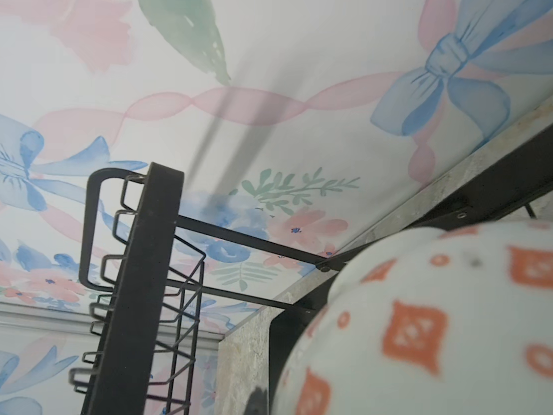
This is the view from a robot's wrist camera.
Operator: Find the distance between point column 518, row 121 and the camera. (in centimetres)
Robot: 27.1 centimetres.
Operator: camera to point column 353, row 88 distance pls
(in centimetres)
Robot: 27.1 centimetres.
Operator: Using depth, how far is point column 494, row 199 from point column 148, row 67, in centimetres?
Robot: 26.1 centimetres.
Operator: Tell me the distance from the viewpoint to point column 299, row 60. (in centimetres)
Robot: 25.3 centimetres.
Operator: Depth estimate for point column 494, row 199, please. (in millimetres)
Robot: 220 millimetres.
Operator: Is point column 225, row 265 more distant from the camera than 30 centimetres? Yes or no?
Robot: Yes.
